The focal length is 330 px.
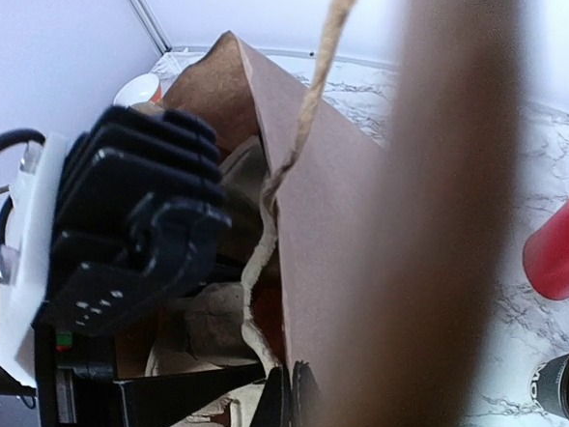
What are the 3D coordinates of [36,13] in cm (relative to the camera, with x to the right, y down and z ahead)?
(-51.5, -41.4, 46.8)

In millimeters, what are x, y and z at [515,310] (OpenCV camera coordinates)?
(296, 125, 345)

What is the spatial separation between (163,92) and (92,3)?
29.7cm

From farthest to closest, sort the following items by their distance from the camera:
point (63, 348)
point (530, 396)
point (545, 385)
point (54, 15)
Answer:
point (54, 15) → point (530, 396) → point (545, 385) → point (63, 348)

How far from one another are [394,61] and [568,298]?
51.2 centimetres

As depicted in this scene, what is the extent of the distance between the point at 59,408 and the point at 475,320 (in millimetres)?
418

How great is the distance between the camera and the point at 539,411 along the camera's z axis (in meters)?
0.278

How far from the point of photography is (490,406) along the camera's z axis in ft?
0.991

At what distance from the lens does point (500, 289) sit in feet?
1.189

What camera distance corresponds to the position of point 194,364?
159mm

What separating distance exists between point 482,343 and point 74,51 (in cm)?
92.9

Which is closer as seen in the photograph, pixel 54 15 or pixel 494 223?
pixel 494 223

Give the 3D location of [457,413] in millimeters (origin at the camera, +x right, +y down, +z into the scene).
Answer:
(202, 235, 306)

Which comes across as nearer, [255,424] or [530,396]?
[255,424]

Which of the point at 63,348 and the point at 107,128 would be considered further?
the point at 63,348

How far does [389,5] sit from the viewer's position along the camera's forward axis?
47.8 cm

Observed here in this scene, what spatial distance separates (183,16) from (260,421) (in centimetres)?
85.7

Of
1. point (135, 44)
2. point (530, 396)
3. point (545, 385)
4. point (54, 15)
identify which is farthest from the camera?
point (135, 44)

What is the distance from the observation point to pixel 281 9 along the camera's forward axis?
58.2cm

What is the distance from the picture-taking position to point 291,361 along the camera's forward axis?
92 mm

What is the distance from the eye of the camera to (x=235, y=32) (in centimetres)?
68.8

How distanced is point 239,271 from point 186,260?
0.103m

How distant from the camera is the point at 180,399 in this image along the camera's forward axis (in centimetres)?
10.0
